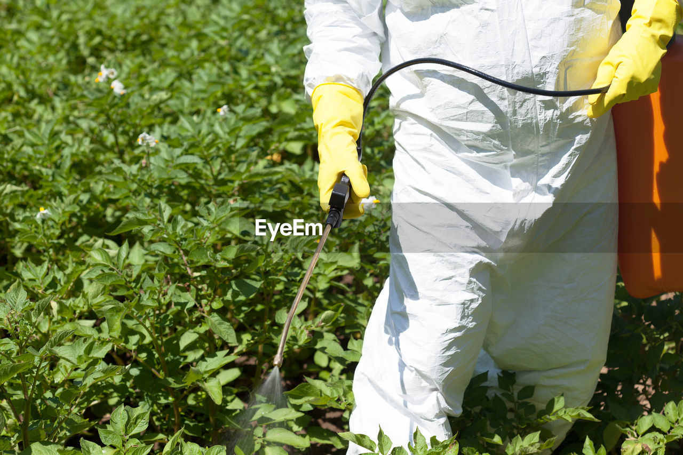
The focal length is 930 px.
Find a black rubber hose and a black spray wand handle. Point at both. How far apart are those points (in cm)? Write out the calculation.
Black rubber hose: pixel (470, 72), depth ≈ 183.7 cm
Black spray wand handle: pixel (339, 201), depth ≈ 186.5 cm
Offset across the image ≈ 36.3 cm
Depth offset = 186.5 - 183.7 = 2.8 cm
Distance = √(offset across the image² + depth offset²) = √(36.3² + 2.8²) = 36.4 cm
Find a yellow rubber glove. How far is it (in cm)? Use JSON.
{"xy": [339, 143], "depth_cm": 191.9}
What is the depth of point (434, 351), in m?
1.970
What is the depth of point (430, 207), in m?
1.967
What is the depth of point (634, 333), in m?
2.393
